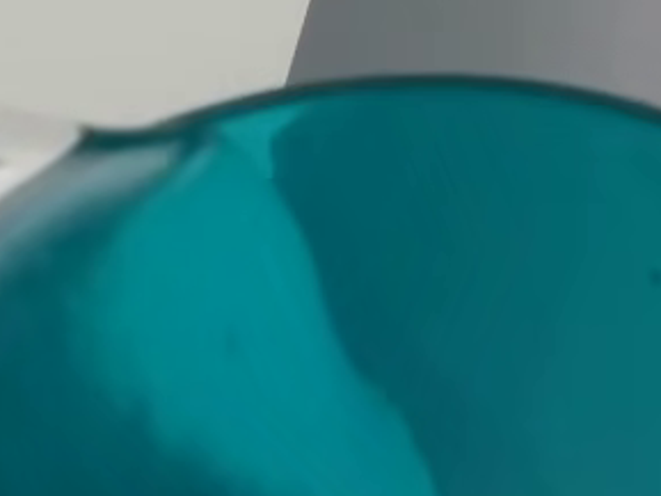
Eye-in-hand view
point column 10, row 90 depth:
29 cm
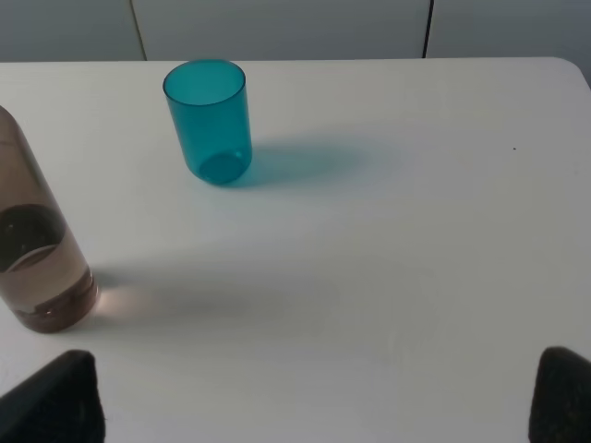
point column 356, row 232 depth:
48 cm
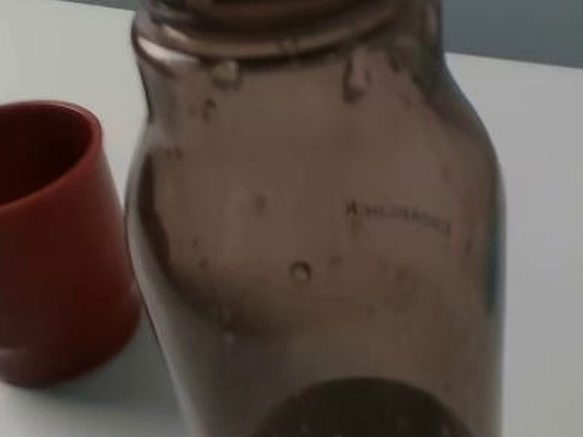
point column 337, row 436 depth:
16 cm
